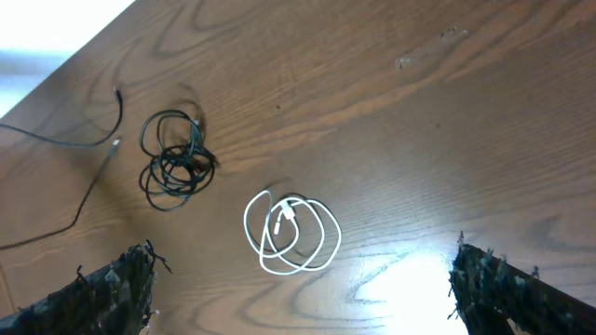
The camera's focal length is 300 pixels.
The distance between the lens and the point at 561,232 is 0.320 metres.
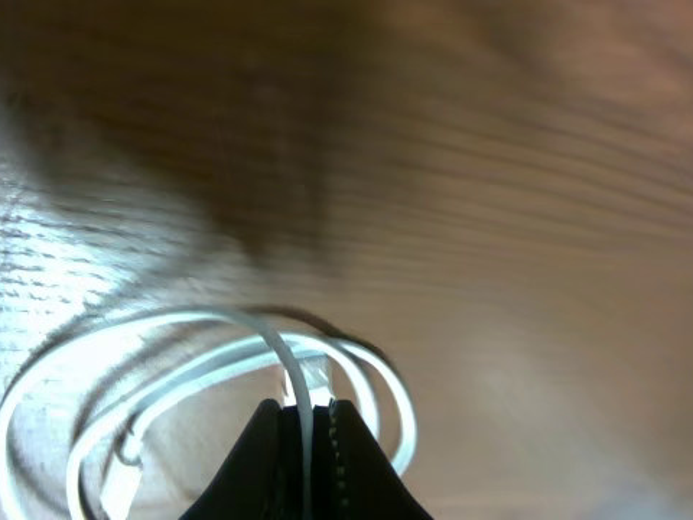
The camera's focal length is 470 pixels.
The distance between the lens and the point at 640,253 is 0.167 metres.
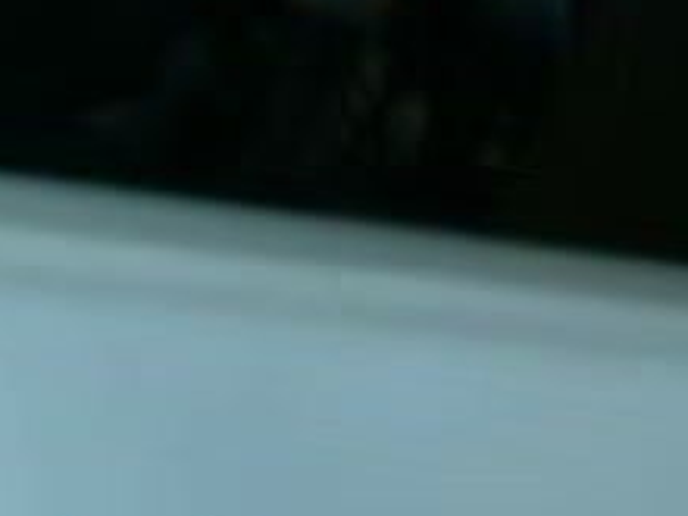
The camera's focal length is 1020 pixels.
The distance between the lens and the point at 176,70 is 0.574 metres.
